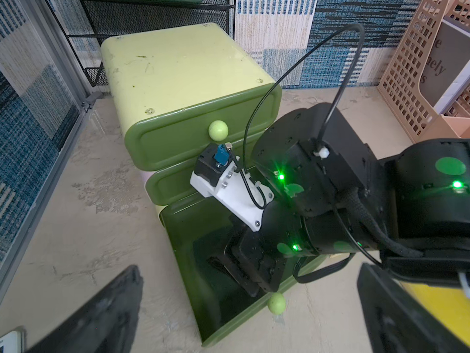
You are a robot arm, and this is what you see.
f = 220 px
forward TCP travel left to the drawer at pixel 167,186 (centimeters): 20.0
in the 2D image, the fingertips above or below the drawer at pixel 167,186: below
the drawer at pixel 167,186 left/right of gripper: left
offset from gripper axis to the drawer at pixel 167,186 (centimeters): left by 12.2, then down by 9.7
